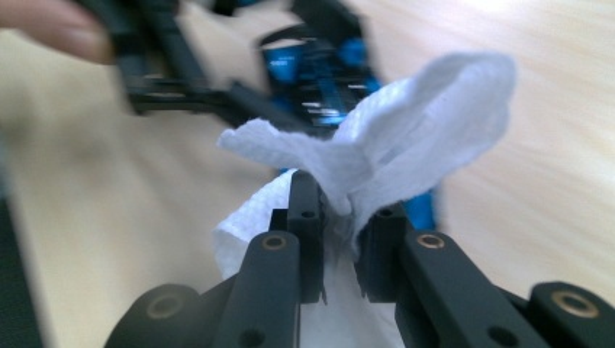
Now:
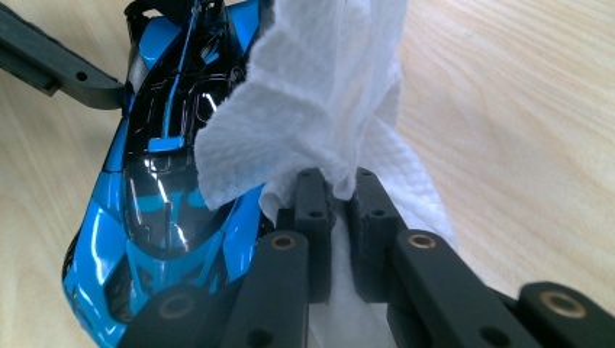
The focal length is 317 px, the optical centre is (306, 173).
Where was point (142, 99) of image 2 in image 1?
moved
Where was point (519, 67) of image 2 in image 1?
[553, 88]
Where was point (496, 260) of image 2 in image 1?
[566, 220]
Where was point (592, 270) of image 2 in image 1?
out of view
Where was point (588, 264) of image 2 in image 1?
out of view
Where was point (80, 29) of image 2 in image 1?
hidden
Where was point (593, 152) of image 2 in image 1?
out of view
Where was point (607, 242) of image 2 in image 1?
out of view
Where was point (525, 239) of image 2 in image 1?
[585, 205]
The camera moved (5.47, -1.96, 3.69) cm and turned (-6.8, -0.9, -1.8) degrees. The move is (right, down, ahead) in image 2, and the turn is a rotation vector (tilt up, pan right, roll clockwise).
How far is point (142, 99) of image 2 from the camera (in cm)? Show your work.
In image 1: it moved, so can't triangulate
Depth ≈ 11.0 cm
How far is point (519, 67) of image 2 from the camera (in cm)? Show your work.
In image 1: (553, 88)
Lens distortion: small
Without the rotation = (553, 88) rotated by (6.8, 0.9, 1.8) degrees = (574, 53)
Parallax in x = 574 - 519 = 55 px
Pixels from centre = 574 - 306 = 268 px
Depth = (focal length * move right - pixels from centre * move ahead) / parallax = (317 * 5.47 - 268 * 3.69) / 55 = (1733.99 - 988.92) / 55 = 745.07 / 55 = 13.5 cm
